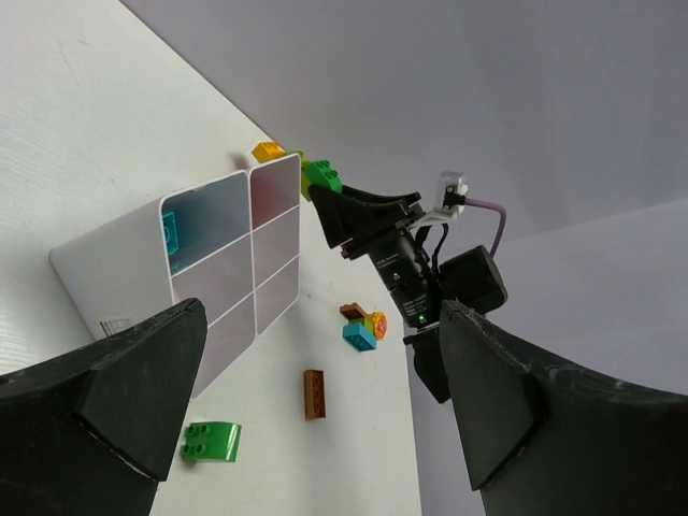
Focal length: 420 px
In order to align with the green brick at (211, 440), should the arm translate left or right? left
How much does the wrist need to advance for the fingertips to be even with the green brick at (211, 440)? Answer in centimetres. 3.1
